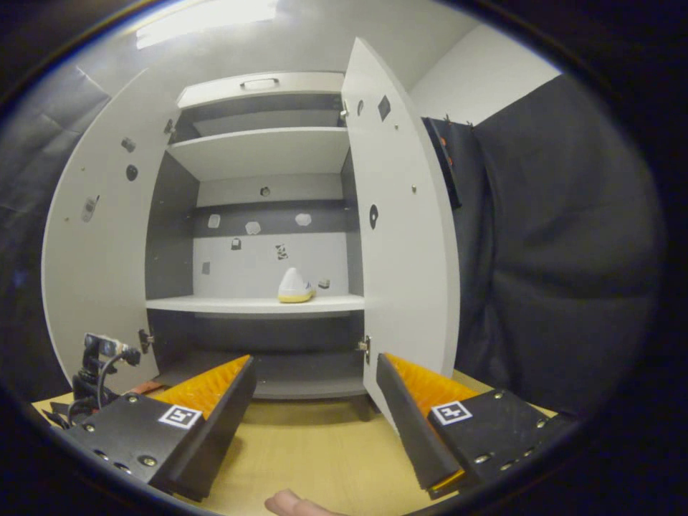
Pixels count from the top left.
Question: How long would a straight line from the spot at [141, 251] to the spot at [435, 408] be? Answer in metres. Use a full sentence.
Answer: The Euclidean distance from the spot at [141, 251] to the spot at [435, 408] measures 0.551m.

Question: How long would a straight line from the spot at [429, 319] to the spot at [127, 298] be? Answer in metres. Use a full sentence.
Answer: The Euclidean distance from the spot at [429, 319] to the spot at [127, 298] measures 0.500m.

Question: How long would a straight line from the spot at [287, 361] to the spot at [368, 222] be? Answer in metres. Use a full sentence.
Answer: The Euclidean distance from the spot at [287, 361] to the spot at [368, 222] measures 0.443m.

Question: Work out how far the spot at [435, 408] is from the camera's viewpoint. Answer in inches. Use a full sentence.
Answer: From where the picture was taken, the spot at [435, 408] is about 2.7in away.

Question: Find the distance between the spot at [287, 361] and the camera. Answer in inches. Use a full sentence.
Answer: Relative to the camera, the spot at [287, 361] sits at a depth of 21.0in.

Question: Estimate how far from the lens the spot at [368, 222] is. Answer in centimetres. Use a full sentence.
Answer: The spot at [368, 222] lies at roughly 39.3cm from the camera.

